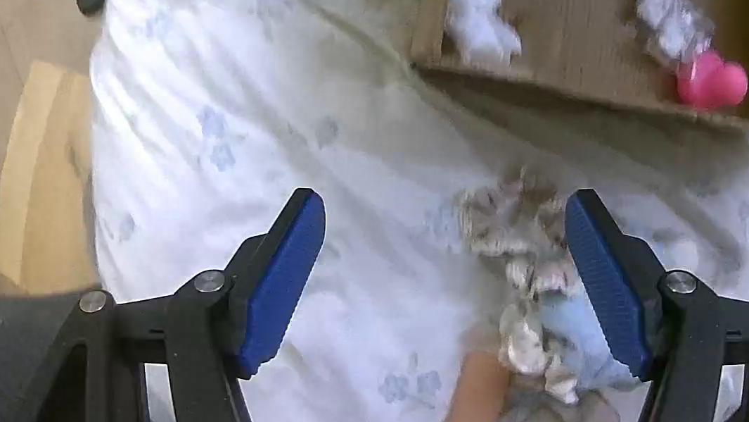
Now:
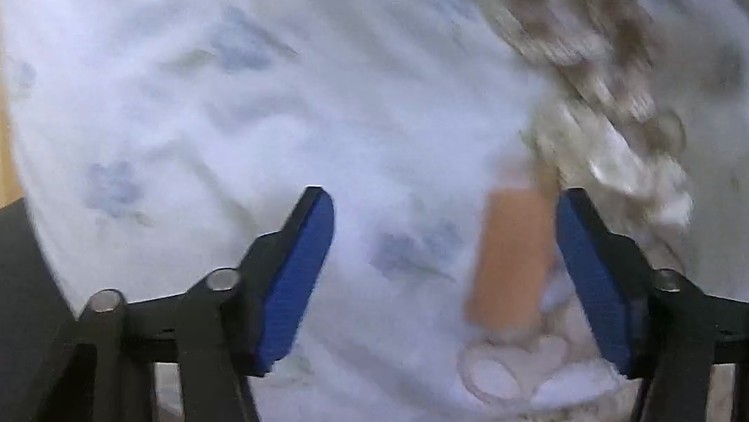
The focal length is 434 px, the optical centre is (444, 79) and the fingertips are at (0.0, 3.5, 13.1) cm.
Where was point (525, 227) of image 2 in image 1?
[487, 376]
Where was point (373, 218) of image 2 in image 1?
[383, 363]
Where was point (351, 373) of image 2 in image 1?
out of view
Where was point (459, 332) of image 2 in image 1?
out of view
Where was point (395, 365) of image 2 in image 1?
out of view
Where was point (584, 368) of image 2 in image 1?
out of view
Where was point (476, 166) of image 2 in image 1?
[456, 337]
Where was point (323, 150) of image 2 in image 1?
[354, 319]
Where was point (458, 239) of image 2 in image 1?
[439, 382]
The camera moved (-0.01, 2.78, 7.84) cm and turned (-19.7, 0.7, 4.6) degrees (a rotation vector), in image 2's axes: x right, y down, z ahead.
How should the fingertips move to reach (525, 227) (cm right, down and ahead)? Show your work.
Match in image 1: (487, 376)
Lens distortion: too large to triangulate
Depth ≈ 15.3 cm
Right of the camera ≈ 3.0 cm
Down from the camera ≈ 5.5 cm
Offset = (right, down, depth) - fingertips = (3.0, 5.5, 15.3) - (0.0, 3.5, 13.1) = (3.0, 2.0, 2.2) cm
Is that point where the fingertips would close? no
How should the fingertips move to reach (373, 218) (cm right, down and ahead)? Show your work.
Match in image 1: (383, 363)
Lens distortion: too large to triangulate
Depth ≈ 14.1 cm
Right of the camera ≈ -2.4 cm
Down from the camera ≈ 4.7 cm
Offset = (right, down, depth) - fingertips = (-2.4, 4.7, 14.1) - (0.0, 3.5, 13.1) = (-2.4, 1.2, 1.0) cm
Is that point where the fingertips would close? maybe
